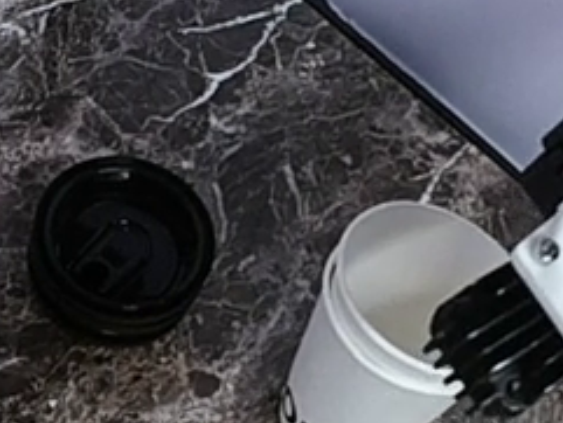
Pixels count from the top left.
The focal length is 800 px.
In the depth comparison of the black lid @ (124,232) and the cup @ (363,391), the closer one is the cup.
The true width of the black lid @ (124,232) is 8.5cm.
